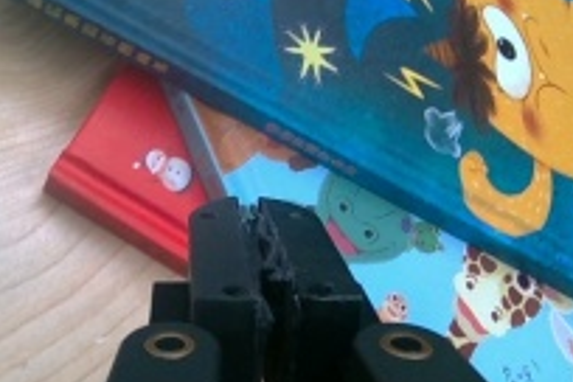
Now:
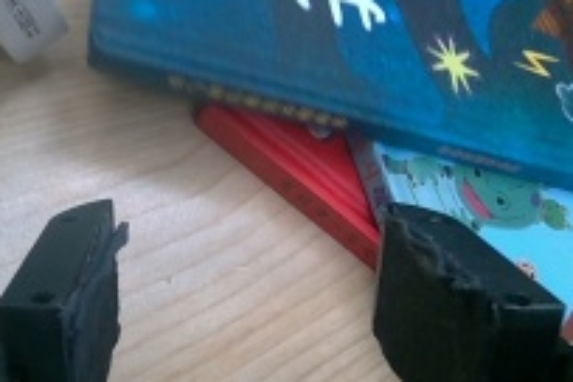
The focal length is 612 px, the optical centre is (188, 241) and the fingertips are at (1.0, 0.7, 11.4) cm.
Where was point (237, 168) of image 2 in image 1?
[93, 231]
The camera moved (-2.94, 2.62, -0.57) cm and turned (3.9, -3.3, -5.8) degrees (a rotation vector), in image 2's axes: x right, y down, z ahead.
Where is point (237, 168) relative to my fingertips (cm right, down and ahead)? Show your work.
Match in image 1: (93, 231)
Lens distortion: small
Without the rotation = (93, 231) rotated by (-3.9, 3.3, 5.8) degrees = (128, 265)
Disparity in x = 128 - 237 = -109 px
Pixels from centre = 128 - 188 = -60 px
Depth = (focal length · move right - pixels from centre · move ahead) / disparity = (612 · (-2.94) - (-60) · (-0.57)) / (-109) = (-1799.28 - 34.2) / (-109) = -1833.48 / (-109) = 16.8 cm
Right of the camera = (x - centre x) · depth / focal length = (237 - 188) · 16.8 / 612 = 1.3 cm
Down from the camera = (y - centre y) · depth / focal length = (168 - 241) · 16.8 / 612 = -2.0 cm
From the fingertips = (right, down, depth) - fingertips = (1.3, -2.0, 16.8) - (1.0, 0.7, 11.4) = (0.3, -2.7, 5.4) cm
Would the fingertips close on that exact spot? no
